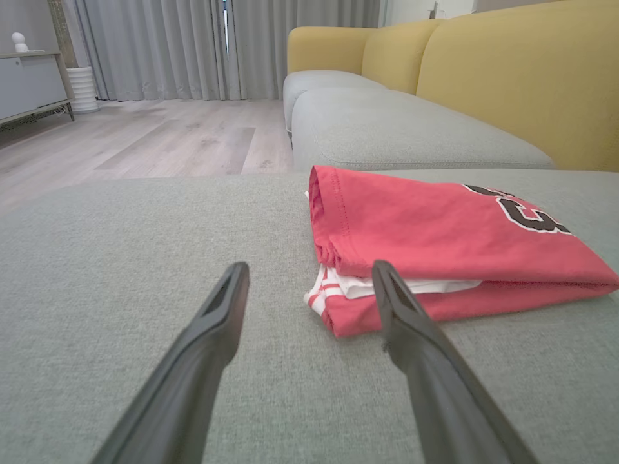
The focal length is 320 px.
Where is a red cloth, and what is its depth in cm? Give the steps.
Location: (439, 227)
Endpoints: (313, 234), (616, 274)
Span in the image = √((616 − 313)² + (274 − 234)²) = 306 px
Actual span ≈ 22.0 cm
Depth = focal length × actual span ÷ span in the image = 320 × 22.0 ÷ 306 = 23.0 cm
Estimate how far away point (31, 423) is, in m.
0.15
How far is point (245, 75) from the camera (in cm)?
334.3
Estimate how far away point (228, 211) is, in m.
0.33
